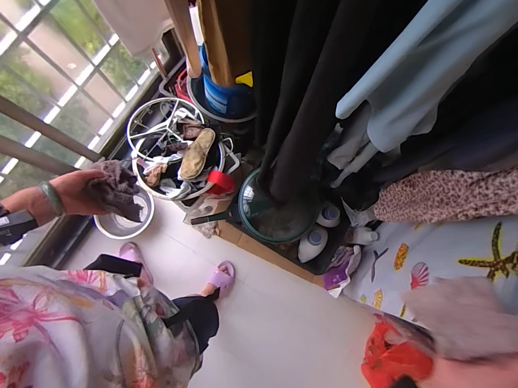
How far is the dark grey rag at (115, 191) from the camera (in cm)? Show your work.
Opposite edges: (126, 160), (126, 219)
Actual size ~ 12.8 cm
Size in the image = 219 - 160 = 59 px
Focal length ~ 270 px
Distance from the camera = focal length * actual size / size in the image = 270 * 12.8 / 59 = 58.6 cm
